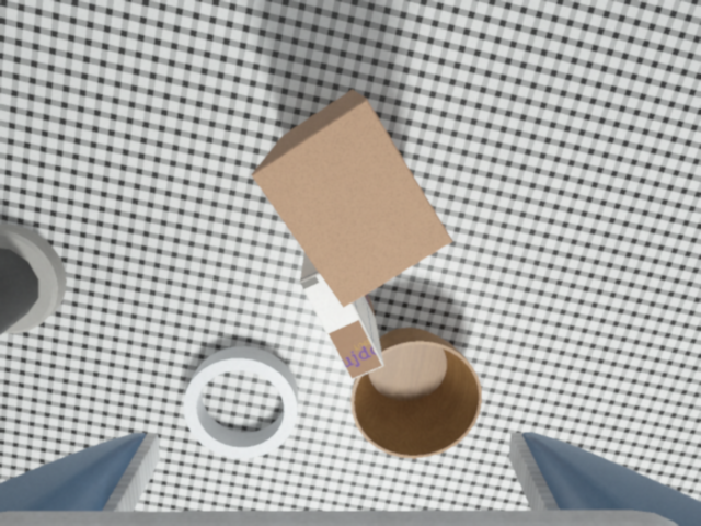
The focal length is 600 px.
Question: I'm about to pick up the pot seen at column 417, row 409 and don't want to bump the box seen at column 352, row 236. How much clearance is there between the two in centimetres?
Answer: 9.3 cm

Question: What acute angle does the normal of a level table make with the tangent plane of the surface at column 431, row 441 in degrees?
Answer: 10°

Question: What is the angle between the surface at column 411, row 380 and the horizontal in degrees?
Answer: 0°

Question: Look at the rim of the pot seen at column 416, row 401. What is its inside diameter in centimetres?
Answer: 10.0 cm

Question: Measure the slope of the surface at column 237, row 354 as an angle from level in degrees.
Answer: 88°

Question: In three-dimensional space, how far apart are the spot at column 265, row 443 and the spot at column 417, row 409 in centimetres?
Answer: 13.8 cm

